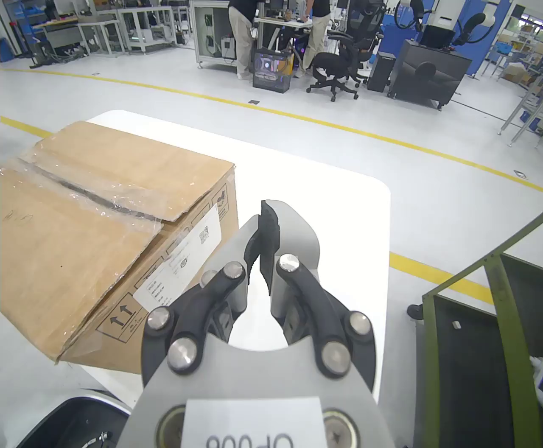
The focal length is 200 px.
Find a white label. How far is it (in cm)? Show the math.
Pixel: (183, 258)
Opposite edges: (144, 308), (220, 225)
Size in the image = √((220 − 144)² + (308 − 225)²) = 113 px
Physical size ≈ 12.6 cm
Distance = focal length × physical size ÷ size in the image = 200 × 12.6 ÷ 113 = 22.3 cm
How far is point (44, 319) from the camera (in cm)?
13.7
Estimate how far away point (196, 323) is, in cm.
6.7
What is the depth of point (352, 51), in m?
2.338
